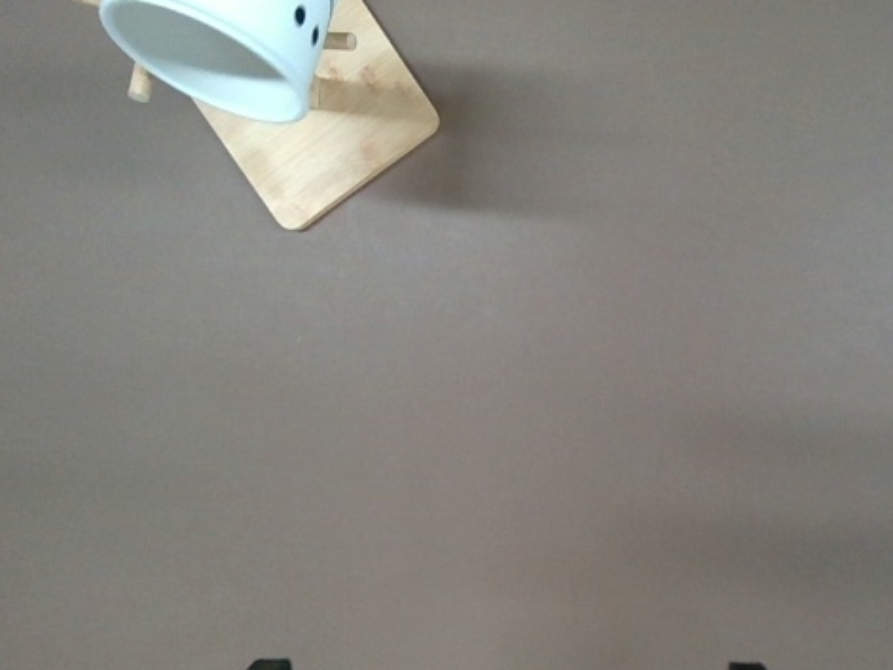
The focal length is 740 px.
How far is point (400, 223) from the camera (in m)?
0.618
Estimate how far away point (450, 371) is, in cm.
63.4
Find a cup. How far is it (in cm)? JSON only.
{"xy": [232, 31], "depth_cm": 31.6}
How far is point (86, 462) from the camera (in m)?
0.659
